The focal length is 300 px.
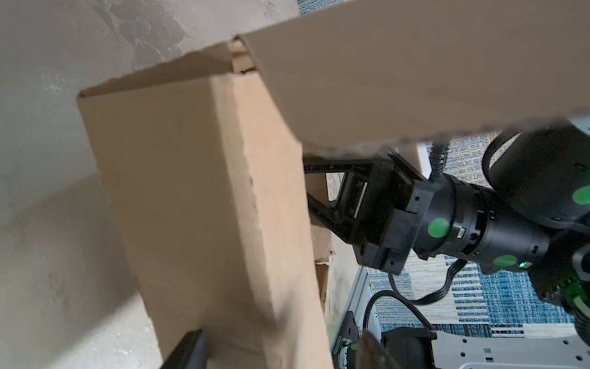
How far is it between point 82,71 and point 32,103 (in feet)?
0.14

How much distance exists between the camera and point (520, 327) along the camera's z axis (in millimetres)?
709

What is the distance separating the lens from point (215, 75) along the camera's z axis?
65 mm

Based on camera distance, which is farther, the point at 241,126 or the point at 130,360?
the point at 130,360

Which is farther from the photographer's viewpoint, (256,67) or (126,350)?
(126,350)

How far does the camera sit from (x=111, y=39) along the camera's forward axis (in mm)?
221

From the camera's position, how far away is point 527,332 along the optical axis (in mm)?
706

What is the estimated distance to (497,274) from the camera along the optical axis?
27.65 inches

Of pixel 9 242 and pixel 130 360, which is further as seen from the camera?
pixel 130 360

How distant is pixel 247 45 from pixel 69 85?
183 millimetres

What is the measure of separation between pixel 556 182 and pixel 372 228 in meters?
0.11

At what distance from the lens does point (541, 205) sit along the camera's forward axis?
0.20 metres

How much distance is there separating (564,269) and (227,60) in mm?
275

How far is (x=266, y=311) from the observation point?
83 mm

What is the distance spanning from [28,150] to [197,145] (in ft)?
0.51

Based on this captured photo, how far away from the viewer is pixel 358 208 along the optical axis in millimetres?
228

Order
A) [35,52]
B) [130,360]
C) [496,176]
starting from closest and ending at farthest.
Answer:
[35,52] → [130,360] → [496,176]

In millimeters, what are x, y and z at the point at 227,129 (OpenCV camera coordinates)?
(-15, -12, 67)

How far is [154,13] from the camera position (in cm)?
26.9

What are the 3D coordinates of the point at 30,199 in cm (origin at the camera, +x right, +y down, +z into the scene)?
(-14.5, 0.8, 15.8)

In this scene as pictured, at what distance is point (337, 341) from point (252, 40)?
1.757 ft

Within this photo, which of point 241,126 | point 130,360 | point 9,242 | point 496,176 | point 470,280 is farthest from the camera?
point 470,280

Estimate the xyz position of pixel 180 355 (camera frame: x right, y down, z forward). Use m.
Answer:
(-0.031, 0.042, 0.081)
